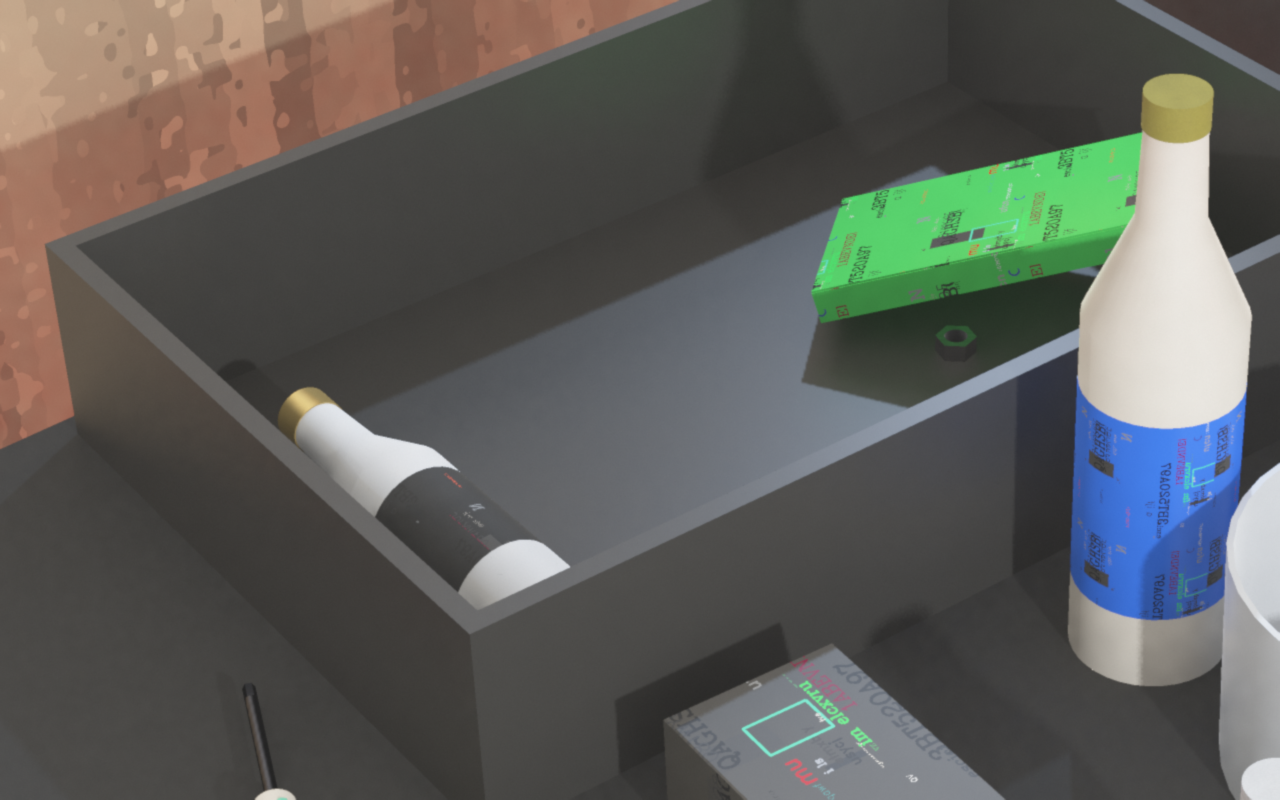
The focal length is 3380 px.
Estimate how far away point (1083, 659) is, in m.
1.607
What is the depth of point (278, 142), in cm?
206.0
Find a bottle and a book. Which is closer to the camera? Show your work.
Bottle: pixel (1159, 416), depth ≈ 150.1 cm
Book: pixel (978, 229), depth ≈ 181.3 cm
Compare the depths: 150.1 < 181.3
Closer to the camera: bottle
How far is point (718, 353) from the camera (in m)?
1.826
